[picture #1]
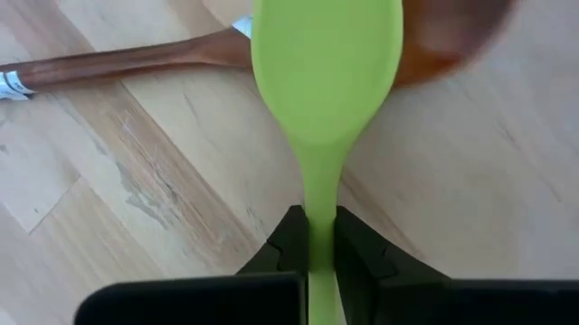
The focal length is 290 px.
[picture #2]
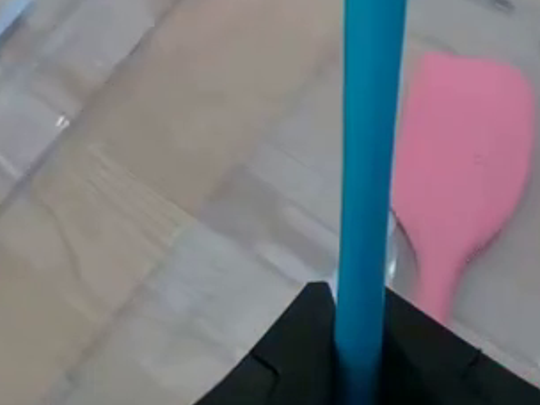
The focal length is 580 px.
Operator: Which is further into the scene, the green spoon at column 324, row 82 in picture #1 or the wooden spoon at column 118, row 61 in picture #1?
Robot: The wooden spoon, I'd say.
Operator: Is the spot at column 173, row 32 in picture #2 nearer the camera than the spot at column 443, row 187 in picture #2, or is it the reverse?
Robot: the spot at column 443, row 187 in picture #2
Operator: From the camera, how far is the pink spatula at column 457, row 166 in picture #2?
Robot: I'd estimate 17.6 cm.
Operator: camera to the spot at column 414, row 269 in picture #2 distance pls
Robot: It's roughly 17.0 cm from the lens.
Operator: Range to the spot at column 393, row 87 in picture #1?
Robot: Depth: 10.4 cm.
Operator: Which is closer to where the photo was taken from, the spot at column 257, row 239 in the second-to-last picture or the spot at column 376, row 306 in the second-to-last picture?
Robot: The closer one is the spot at column 376, row 306 in the second-to-last picture.
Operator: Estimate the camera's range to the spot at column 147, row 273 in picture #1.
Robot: 14.0 cm.
